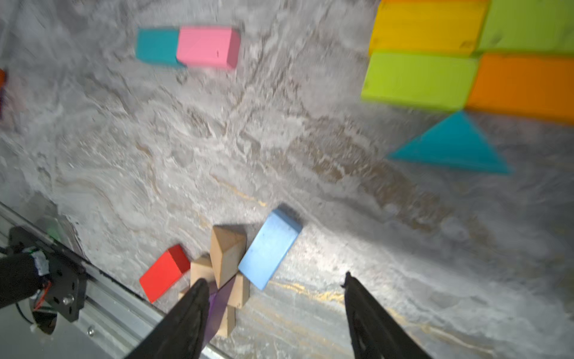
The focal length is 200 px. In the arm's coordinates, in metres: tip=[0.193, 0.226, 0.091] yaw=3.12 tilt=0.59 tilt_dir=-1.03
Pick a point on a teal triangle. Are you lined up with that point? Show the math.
Teal triangle: at (453, 145)
Going straight down, the gripper lands at: (311, 241)
Error right in the image ≈ 0.089 m
Error up in the image ≈ 0.068 m
Image right, in the arm's axes = (cos(yaw), sin(yaw)) = (cos(3.12), sin(3.12)) = (-1.000, 0.022)
Image up, in the arm's axes = (-sin(yaw), cos(yaw)) = (-0.022, -1.000)
Move = error right · image right + error up · image up = 0.089 · (-1.000, 0.022) + 0.068 · (-0.022, -1.000) = (-0.090, -0.066) m
Target = tip + move = (0.193, 0.226) + (-0.090, -0.066) = (0.103, 0.160) m
Length of the move = √((-0.090)² + (-0.066)²) = 0.112 m
Lined up (within 0.02 m)? 0.112 ≥ 0.02, so no
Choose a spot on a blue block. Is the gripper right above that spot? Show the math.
Blue block: at (273, 241)
Going straight down, the gripper lands at: (311, 241)
Error right in the image ≈ -0.029 m
Error up in the image ≈ 0.001 m
Image right, in the arm's axes = (cos(yaw), sin(yaw)) = (cos(3.12), sin(3.12)) = (-1.000, 0.022)
Image up, in the arm's axes = (-sin(yaw), cos(yaw)) = (-0.022, -1.000)
Move = error right · image right + error up · image up = -0.029 · (-1.000, 0.022) + 0.001 · (-0.022, -1.000) = (0.029, -0.002) m
Target = tip + move = (0.193, 0.226) + (0.029, -0.002) = (0.222, 0.224) m
Length of the move = √(0.029² + (-0.002)²) = 0.029 m
Lined up (within 0.02 m)? 0.029 ≥ 0.02, so no
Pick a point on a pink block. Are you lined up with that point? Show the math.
Pink block: at (208, 46)
Going straight down, the gripper lands at: (311, 241)
Error right in the image ≈ -0.093 m
Error up in the image ≈ 0.165 m
Image right, in the arm's axes = (cos(yaw), sin(yaw)) = (cos(3.12), sin(3.12)) = (-1.000, 0.022)
Image up, in the arm's axes = (-sin(yaw), cos(yaw)) = (-0.022, -1.000)
Move = error right · image right + error up · image up = -0.093 · (-1.000, 0.022) + 0.165 · (-0.022, -1.000) = (0.089, -0.167) m
Target = tip + move = (0.193, 0.226) + (0.089, -0.167) = (0.282, 0.059) m
Length of the move = √(0.089² + (-0.167)²) = 0.189 m
Lined up (within 0.02 m)? 0.189 ≥ 0.02, so no
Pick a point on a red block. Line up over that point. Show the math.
Red block: at (172, 264)
Going straight down, the gripper lands at: (311, 241)
Error right in the image ≈ -0.142 m
Error up in the image ≈ -0.033 m
Image right, in the arm's axes = (cos(yaw), sin(yaw)) = (cos(3.12), sin(3.12)) = (-1.000, 0.022)
Image up, in the arm's axes = (-sin(yaw), cos(yaw)) = (-0.022, -1.000)
Move = error right · image right + error up · image up = -0.142 · (-1.000, 0.022) + (-0.033) · (-0.022, -1.000) = (0.143, 0.030) m
Target = tip + move = (0.193, 0.226) + (0.143, 0.030) = (0.336, 0.256) m
Length of the move = √(0.143² + 0.030²) = 0.146 m
Already lined up (within 0.02 m)? 0.146 ≥ 0.02, so no
